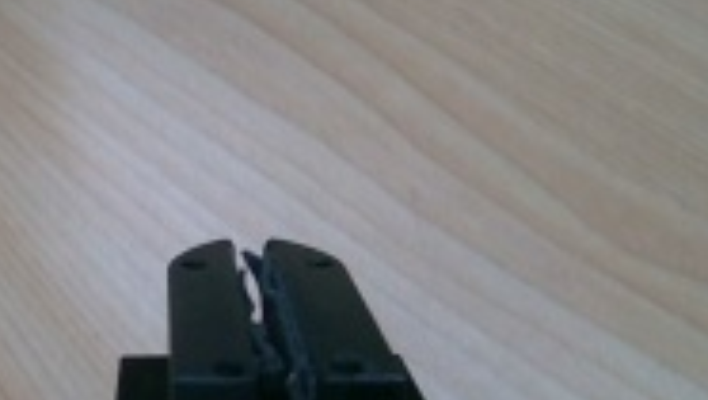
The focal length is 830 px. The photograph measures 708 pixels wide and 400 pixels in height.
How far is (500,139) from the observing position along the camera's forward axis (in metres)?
0.189

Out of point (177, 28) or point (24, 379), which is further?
point (177, 28)

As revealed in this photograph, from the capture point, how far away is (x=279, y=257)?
0.098m

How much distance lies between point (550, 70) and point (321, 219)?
70 mm

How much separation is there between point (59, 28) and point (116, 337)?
87 millimetres

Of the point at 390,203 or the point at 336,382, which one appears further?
the point at 390,203

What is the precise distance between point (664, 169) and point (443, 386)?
0.074 metres

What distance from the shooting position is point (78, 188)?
164mm

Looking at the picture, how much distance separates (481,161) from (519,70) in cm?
3.1

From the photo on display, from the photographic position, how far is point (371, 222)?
6.67 inches

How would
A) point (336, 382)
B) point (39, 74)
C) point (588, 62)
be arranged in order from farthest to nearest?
point (588, 62) → point (39, 74) → point (336, 382)

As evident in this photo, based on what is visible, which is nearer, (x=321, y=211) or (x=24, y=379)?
(x=24, y=379)

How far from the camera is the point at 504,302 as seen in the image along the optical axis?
0.162 meters

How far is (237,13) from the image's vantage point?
0.204m

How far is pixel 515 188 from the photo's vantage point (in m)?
0.181

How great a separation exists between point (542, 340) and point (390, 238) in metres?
0.034

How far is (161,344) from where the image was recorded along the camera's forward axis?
14.5 cm

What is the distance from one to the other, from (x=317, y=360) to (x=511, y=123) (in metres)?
0.125

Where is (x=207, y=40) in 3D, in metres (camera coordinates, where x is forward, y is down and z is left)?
(0.196, -0.038, 0.035)

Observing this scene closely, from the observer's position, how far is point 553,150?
189 millimetres

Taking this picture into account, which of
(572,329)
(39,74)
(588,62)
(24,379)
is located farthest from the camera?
(588,62)

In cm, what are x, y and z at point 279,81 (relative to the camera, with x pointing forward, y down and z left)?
(19.1, -2.7, 1.8)

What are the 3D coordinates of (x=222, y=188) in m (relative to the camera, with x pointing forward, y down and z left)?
(0.169, -0.002, 0.027)
